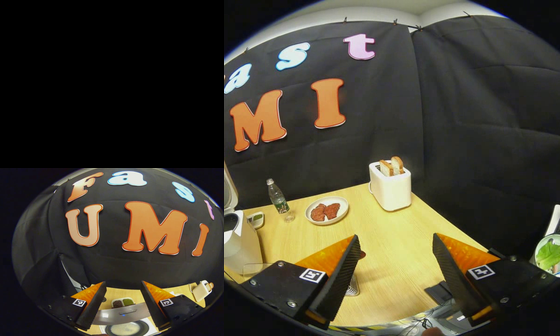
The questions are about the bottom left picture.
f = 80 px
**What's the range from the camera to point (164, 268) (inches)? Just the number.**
14.8

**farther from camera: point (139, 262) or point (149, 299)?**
point (139, 262)

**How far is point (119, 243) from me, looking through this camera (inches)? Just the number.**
14.5

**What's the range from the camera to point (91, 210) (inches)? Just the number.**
12.3

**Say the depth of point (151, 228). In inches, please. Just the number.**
11.3

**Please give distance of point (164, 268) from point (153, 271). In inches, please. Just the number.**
2.9

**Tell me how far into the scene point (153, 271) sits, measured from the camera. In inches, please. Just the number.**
15.9

